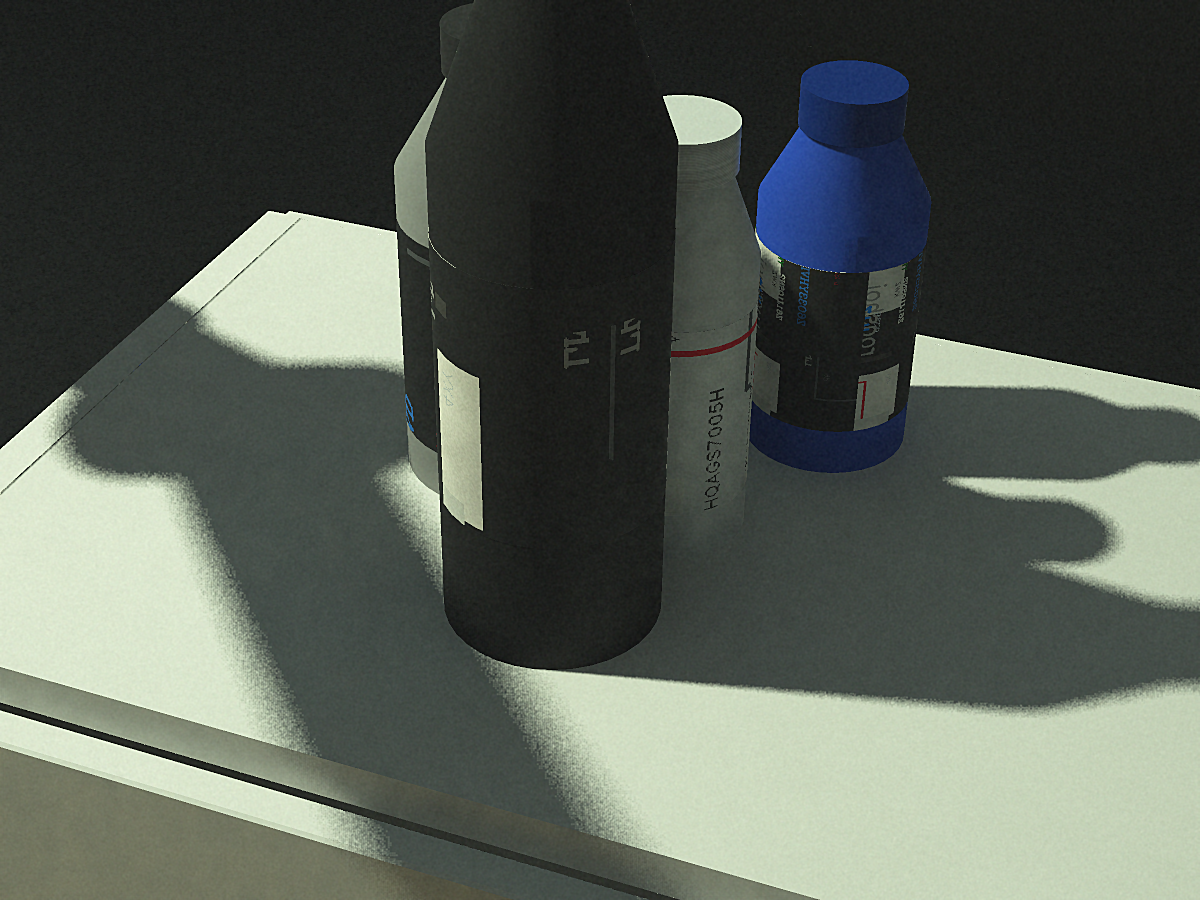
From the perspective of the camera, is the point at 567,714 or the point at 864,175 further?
the point at 864,175

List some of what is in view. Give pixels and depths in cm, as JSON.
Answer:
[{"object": "bottle", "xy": [839, 275], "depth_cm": 55.9}]

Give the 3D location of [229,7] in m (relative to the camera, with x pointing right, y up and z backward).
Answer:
(-0.713, 0.852, -3.805)

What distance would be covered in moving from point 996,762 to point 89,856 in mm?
240

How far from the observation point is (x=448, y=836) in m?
0.683

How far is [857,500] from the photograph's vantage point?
1.920ft

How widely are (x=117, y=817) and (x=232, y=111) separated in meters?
3.023

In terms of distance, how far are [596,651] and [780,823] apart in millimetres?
73

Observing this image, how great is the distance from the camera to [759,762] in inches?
19.39

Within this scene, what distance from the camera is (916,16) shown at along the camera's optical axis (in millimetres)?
3453

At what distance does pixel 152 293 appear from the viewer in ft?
9.500

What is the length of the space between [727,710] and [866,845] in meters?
0.056

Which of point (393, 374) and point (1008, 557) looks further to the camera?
point (393, 374)

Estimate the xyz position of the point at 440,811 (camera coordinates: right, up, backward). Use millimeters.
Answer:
(-39, -89, -487)

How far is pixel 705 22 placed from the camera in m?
3.716

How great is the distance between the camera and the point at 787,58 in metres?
3.634

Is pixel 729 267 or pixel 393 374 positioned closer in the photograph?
pixel 729 267

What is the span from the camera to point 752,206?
3.146 meters
